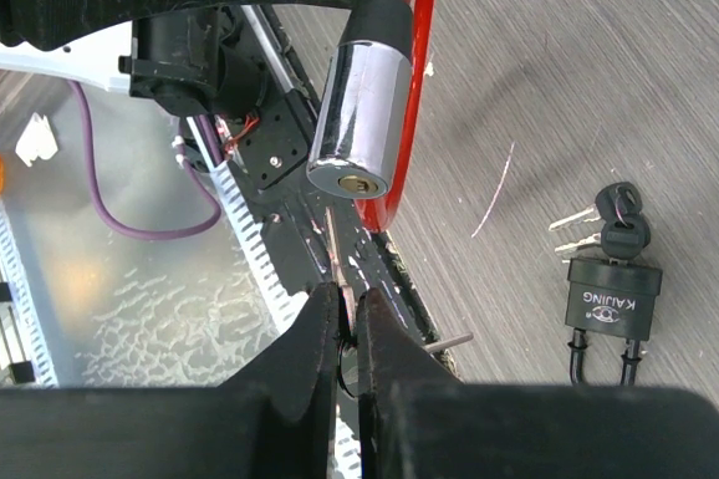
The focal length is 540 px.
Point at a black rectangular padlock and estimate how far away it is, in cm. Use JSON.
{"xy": [615, 289], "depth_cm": 34.9}
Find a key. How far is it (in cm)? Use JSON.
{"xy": [626, 235], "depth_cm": 35.4}
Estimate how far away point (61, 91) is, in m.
0.68
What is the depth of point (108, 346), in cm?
61.9
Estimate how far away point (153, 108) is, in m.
0.60
